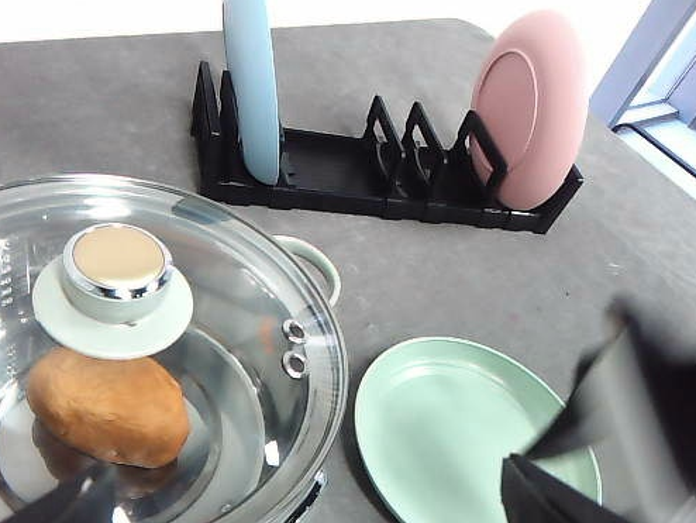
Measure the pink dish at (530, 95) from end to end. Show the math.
Physical span ≈ 19.3 cm
Endpoints: (529, 14), (529, 209)
Apparent span = 209 - 14 = 195 px
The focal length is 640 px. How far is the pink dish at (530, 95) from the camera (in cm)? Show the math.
Distance from the camera = focal length × physical span / apparent span = 640 × 19.3 / 195 = 63.3 cm
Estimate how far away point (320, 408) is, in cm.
33.8
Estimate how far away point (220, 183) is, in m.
0.618
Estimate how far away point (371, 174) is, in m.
0.721
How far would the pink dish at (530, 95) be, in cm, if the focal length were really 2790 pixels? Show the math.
Distance from the camera = focal length × physical span / apparent span = 2790 × 19.3 / 195 = 276.1 cm
